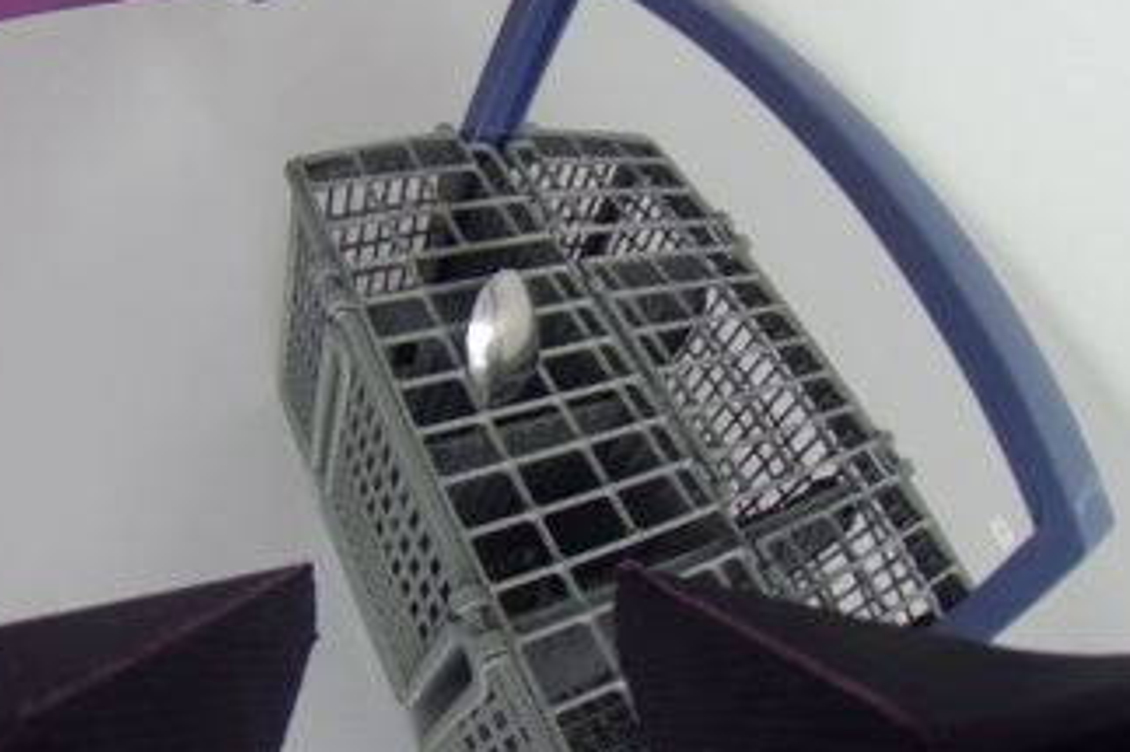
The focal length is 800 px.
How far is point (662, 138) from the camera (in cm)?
54.3
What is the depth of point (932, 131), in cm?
64.0
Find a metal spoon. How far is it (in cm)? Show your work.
Location: (502, 323)
Opposite edges: (502, 271), (502, 400)
Apparent size = 400 − 271 = 129 px
Physical size ≈ 3.3 cm
Depth = focal length × physical size / apparent size = 800 × 3.3 / 129 = 20.5 cm
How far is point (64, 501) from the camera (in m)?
0.28
